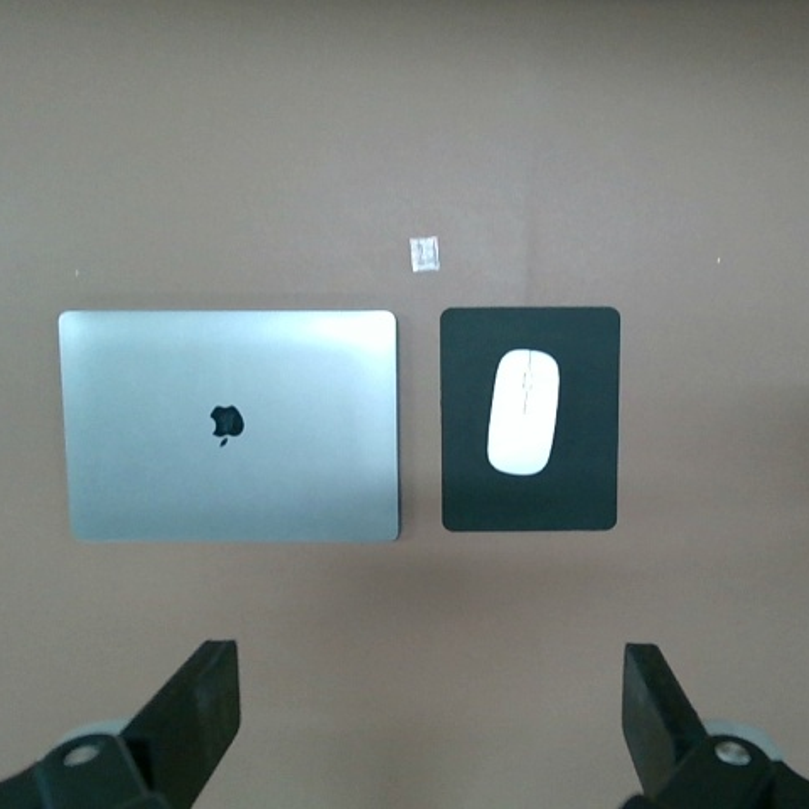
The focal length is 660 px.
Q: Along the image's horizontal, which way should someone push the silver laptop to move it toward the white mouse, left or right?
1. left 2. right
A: 2
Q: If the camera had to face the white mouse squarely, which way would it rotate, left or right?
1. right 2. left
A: 1
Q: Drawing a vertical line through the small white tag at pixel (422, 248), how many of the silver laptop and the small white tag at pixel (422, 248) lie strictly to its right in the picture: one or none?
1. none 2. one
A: 1
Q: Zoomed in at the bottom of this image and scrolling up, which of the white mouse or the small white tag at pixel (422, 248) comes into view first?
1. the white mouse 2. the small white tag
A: 1
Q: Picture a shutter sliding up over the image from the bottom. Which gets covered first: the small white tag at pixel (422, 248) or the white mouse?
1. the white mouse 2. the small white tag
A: 1
